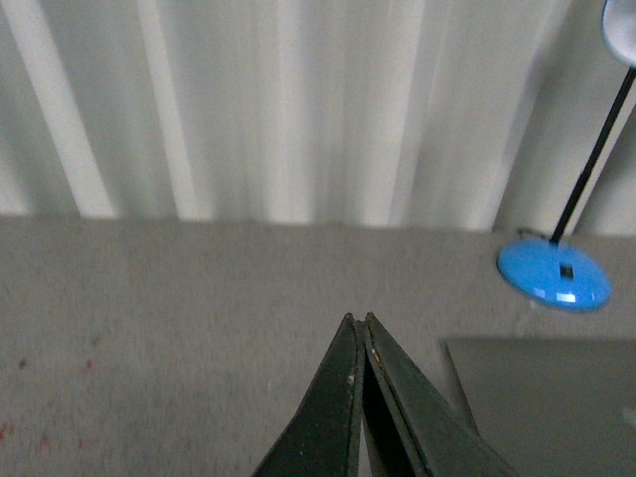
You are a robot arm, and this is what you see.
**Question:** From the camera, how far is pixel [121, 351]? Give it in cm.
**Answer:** About 39.7 centimeters.

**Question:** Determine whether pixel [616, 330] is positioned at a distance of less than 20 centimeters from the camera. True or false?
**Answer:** False.

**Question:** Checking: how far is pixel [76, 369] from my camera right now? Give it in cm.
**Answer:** About 37.6 centimeters.

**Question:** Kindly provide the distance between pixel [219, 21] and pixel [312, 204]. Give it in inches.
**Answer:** About 10.8 inches.

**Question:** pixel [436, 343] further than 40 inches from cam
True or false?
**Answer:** False.

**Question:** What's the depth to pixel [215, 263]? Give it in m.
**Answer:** About 0.532 meters.

